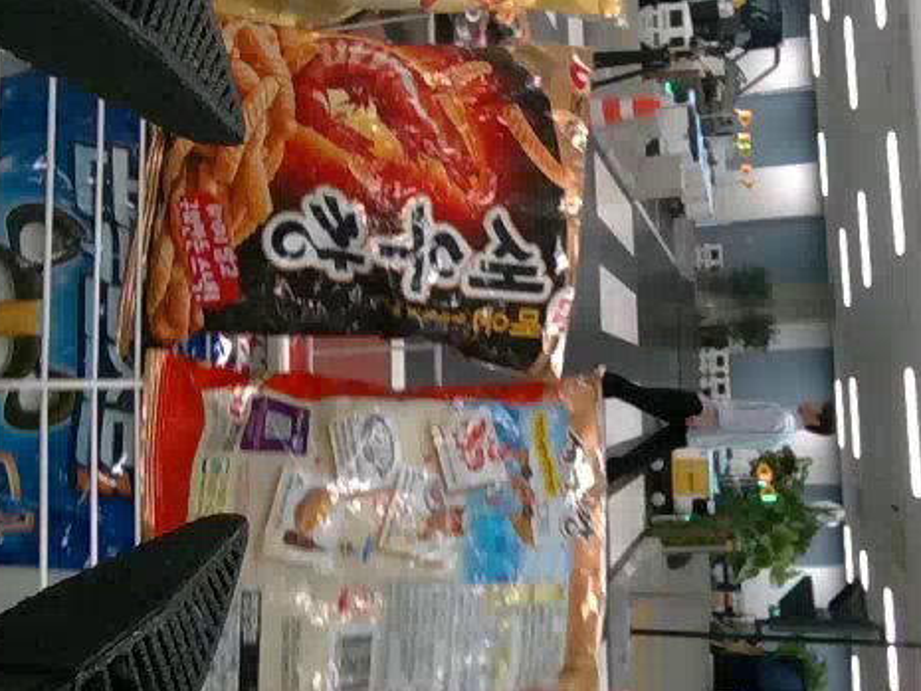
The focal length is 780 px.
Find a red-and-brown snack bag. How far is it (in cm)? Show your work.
Location: (399, 197)
Endpoints: (149, 178), (578, 212)
Apparent size = sqrt((578 - 149)^2 + (212 - 178)^2) = 430 px
Physical size: about 19.5 cm
Depth = focal length * physical size / apparent size = 780 * 19.5 / 430 = 35.4 cm
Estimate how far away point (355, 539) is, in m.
0.346
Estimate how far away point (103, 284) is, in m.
0.394
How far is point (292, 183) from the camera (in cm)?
34.1
